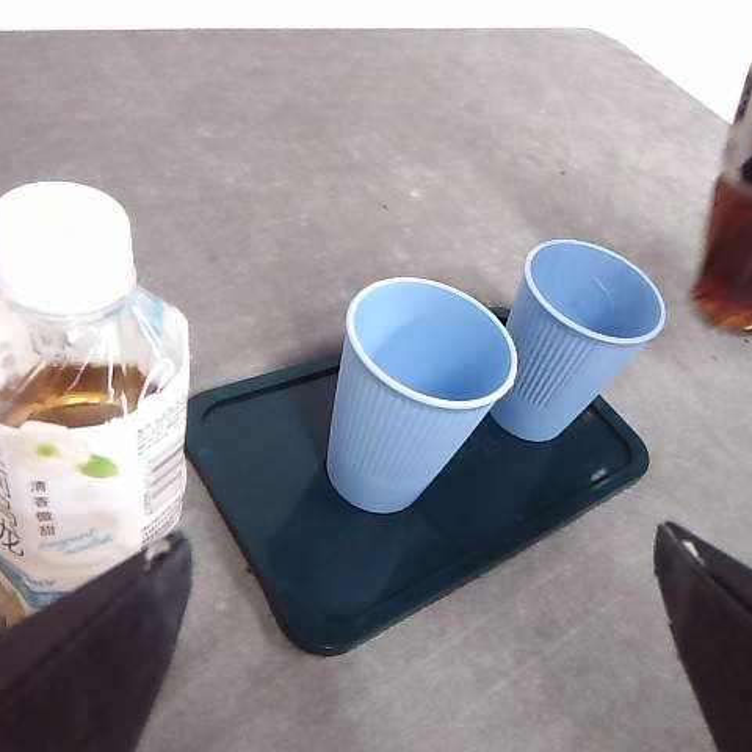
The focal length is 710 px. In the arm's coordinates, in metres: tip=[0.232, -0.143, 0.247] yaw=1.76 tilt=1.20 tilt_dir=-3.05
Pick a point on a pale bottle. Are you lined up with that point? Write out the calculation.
Pale bottle: at (61, 394)
Spot straight below the gripper: below the image
Error right in the image ≈ -0.084 m
Error up in the image ≈ 0.059 m
Image right, in the arm's axes = (cos(yaw), sin(yaw)) = (cos(1.76), sin(1.76)) = (-0.188, 0.982)
Image up, in the arm's axes = (-sin(yaw), cos(yaw)) = (-0.982, -0.188)
Move = error right × image right + error up × image up = -0.084 × (-0.188, 0.982) + 0.059 × (-0.982, -0.188) = (-0.042, -0.094) m
Goal = tip + move = (0.232, -0.143) + (-0.042, -0.094) = (0.190, -0.237) m
Length of the move = √((-0.042)² + (-0.094)²) = 0.103 m
Lined up (within 0.02 m)? 0.103 ≥ 0.02, so no
